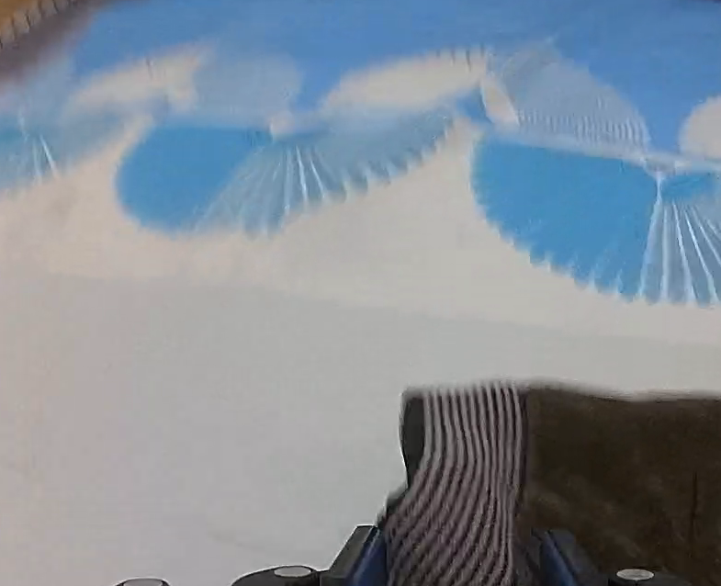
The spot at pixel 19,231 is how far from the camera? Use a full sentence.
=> The estimated depth of the spot at pixel 19,231 from the camera is 48.0 centimeters.
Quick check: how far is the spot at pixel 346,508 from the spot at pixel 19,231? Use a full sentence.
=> The spot at pixel 19,231 lies at a distance from the spot at pixel 346,508 of about 35.7 centimeters.
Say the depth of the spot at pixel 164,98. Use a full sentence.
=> In this image, the depth of the spot at pixel 164,98 is roughly 60.0 centimeters.
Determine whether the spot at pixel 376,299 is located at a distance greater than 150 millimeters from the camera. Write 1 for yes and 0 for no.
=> 1
